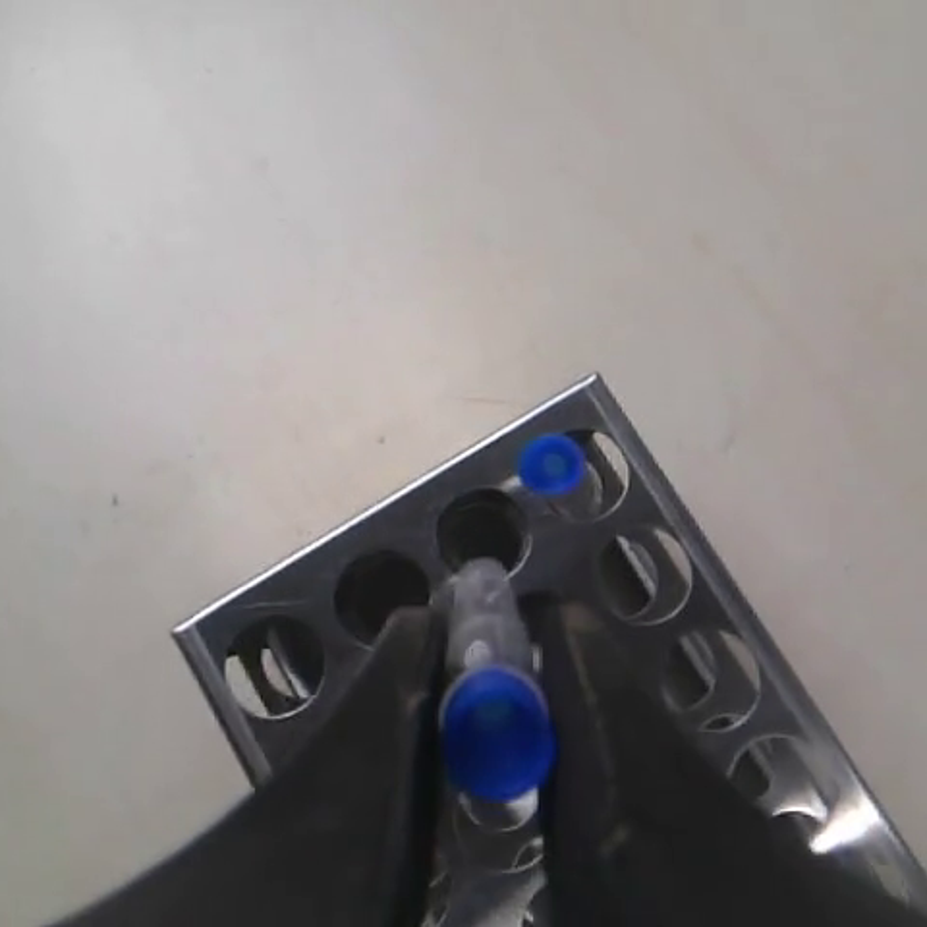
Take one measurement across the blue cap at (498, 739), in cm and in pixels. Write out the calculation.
Physical size ≈ 1.3 cm
Edges: (498, 667), (498, 800)
Apparent size = 800 - 667 = 133 px
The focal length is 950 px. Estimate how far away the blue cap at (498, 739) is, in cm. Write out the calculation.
Distance from the camera = focal length · physical size / apparent size = 950 · 1.3 / 133 = 9.3 cm
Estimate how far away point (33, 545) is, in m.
0.290
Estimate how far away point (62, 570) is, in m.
0.289
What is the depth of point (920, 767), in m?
0.283
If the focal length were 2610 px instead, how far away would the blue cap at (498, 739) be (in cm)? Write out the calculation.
Distance from the camera = focal length · physical size / apparent size = 2610 · 1.3 / 133 = 25.5 cm
